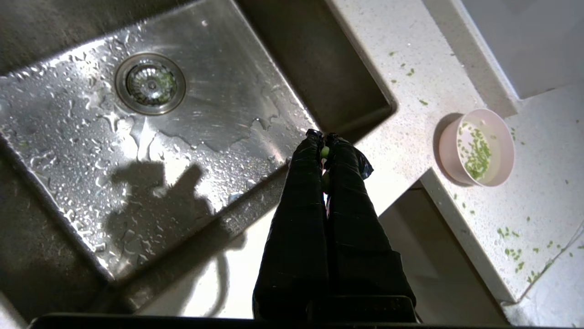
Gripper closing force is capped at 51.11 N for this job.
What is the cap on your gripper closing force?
Your gripper closing force is capped at 51.11 N.

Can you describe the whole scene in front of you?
A stainless steel sink with a round drain and scattered water droplets fills the left side of the view. To the right is a light speckled counter with a pale pink bowl holding small green pieces, and more green bits are scattered around it. Your black gripper reaches in from the bottom, and shadows fall across the sink.

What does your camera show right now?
Your dark gripper is over the edge of a wet metal sink, beside a pale speckled countertop with a small bowl of green pieces on it.

Estimate the distance that separates the spot at (109, 58) and the small pink bowl at (476, 147). In cm, please. No need to be exact.
65 cm

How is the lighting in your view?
Uneven, with bright glare and dark shadows.

